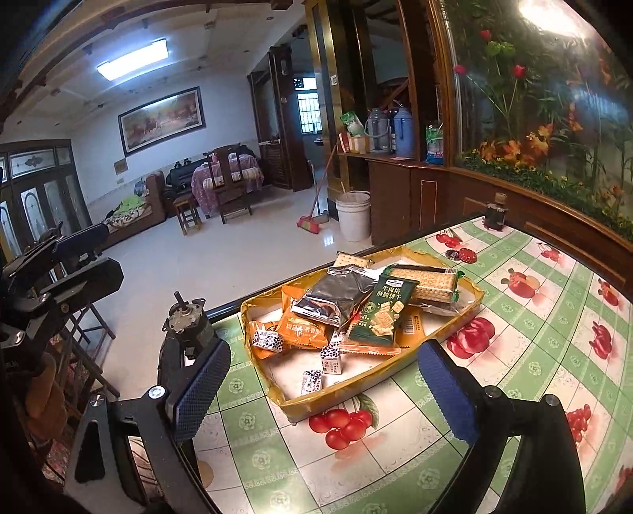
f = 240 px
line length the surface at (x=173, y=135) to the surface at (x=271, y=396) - 534 centimeters
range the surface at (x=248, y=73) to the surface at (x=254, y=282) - 464 centimeters
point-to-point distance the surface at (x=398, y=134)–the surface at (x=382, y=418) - 170 centimeters
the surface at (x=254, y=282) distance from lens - 179 centimeters
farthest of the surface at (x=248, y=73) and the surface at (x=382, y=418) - the surface at (x=248, y=73)
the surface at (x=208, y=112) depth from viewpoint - 374 centimeters
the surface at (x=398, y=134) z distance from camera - 143 centimeters
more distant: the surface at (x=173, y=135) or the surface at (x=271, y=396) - the surface at (x=173, y=135)
